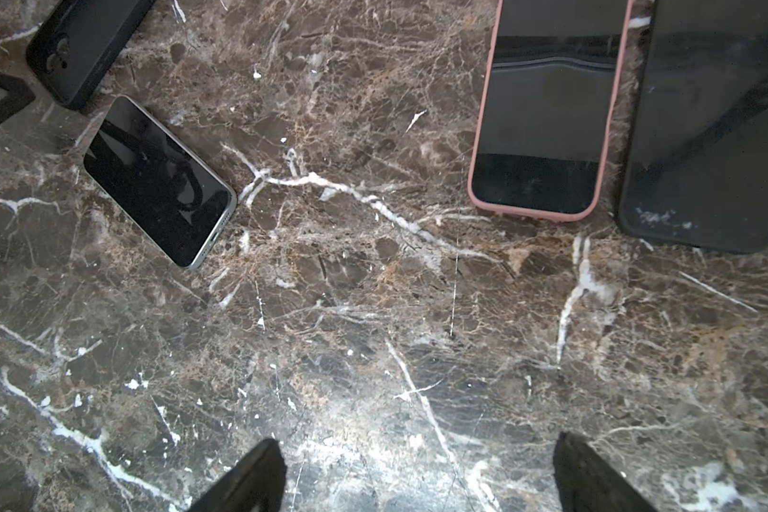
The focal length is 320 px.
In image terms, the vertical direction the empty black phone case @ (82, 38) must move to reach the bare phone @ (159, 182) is down.
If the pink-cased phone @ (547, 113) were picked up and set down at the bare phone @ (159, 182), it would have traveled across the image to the left.
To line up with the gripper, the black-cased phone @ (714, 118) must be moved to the left in this image.
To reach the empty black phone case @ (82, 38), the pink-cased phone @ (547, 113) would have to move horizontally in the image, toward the left.
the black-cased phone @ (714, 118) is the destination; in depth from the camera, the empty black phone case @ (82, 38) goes closer
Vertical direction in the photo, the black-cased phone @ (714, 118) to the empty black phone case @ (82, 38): up.
